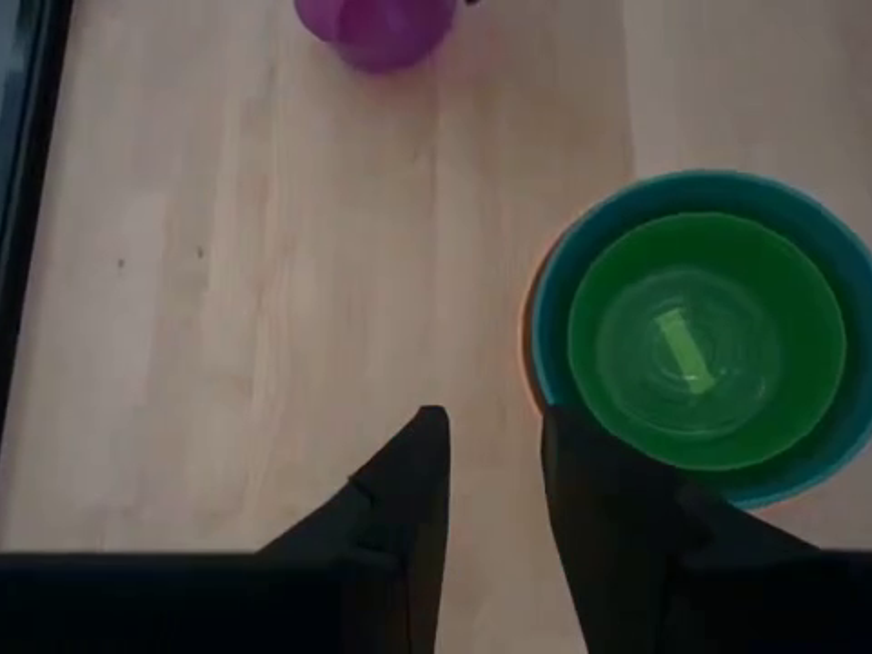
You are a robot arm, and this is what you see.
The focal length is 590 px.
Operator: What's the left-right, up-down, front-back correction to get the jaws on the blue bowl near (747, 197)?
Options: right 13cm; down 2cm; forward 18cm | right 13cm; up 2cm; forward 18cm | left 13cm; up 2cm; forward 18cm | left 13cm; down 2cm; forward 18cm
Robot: right 13cm; up 2cm; forward 18cm
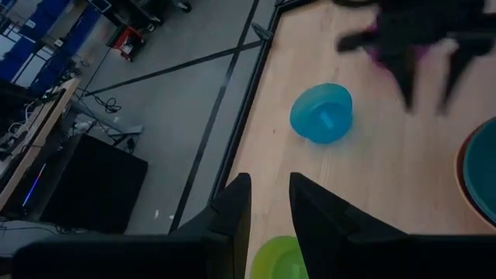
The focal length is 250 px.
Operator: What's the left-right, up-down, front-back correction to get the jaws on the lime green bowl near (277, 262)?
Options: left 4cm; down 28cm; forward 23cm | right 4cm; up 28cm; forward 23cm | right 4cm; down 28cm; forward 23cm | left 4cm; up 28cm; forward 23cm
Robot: right 4cm; down 28cm; forward 23cm
